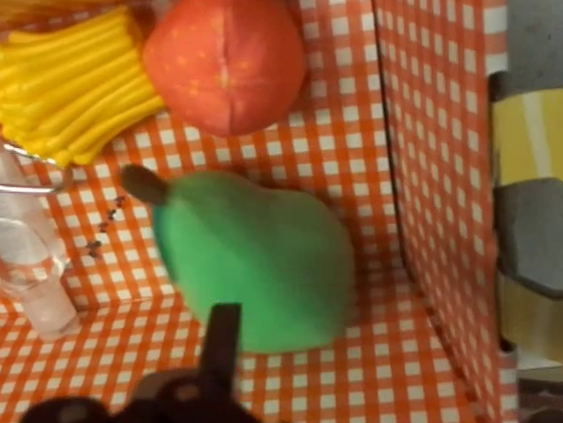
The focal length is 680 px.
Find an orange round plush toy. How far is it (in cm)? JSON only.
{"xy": [221, 58], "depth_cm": 21.1}
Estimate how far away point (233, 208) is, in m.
0.243
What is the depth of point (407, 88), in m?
0.225
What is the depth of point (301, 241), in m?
0.249
